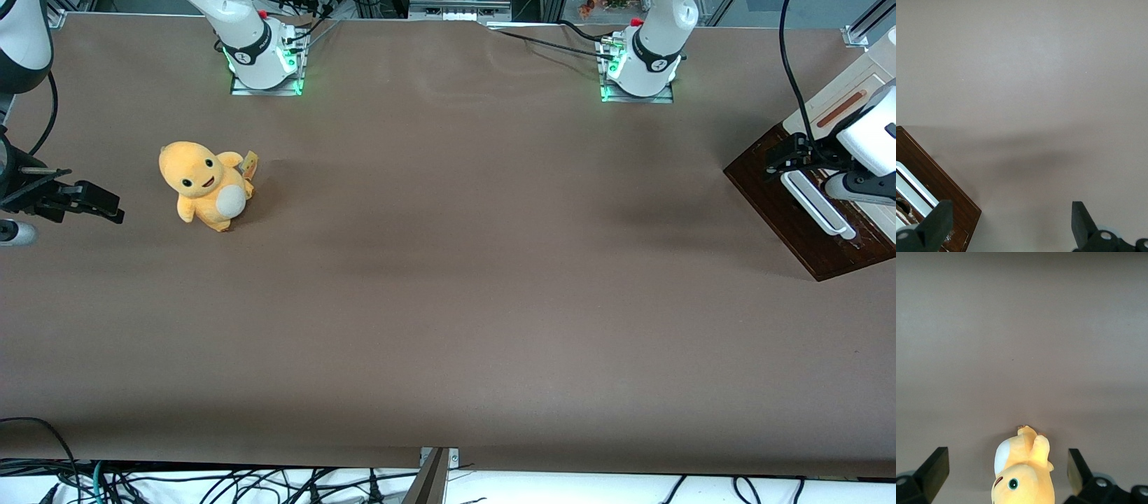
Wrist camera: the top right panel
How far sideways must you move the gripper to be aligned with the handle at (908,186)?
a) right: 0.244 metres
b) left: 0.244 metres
b
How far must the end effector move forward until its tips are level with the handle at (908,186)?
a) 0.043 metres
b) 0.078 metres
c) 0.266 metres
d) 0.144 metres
c
